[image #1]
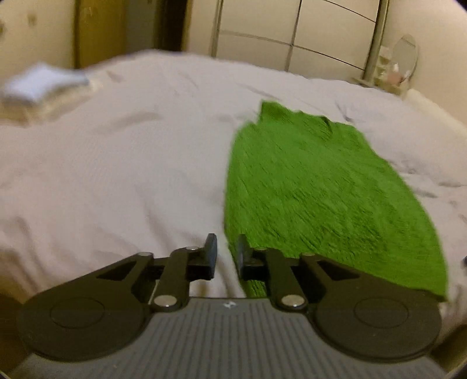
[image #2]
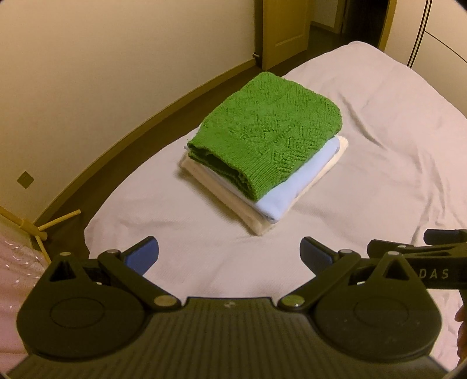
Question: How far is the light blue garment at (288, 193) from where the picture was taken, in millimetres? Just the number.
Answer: 350

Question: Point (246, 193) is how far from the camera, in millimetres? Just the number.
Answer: 351

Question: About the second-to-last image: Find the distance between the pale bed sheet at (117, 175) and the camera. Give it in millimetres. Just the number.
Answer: 266

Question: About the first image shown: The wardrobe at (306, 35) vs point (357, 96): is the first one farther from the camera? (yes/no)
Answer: yes

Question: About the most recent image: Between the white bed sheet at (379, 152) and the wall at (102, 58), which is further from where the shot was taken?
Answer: wall

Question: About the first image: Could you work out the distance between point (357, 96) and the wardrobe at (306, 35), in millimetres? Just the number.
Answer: 1306

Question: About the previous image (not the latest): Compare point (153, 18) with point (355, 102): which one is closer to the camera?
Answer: point (355, 102)

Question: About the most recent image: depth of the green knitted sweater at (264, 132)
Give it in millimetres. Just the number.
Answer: 352

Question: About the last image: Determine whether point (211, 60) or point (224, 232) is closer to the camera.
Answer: point (224, 232)

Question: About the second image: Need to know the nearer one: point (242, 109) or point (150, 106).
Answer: point (242, 109)

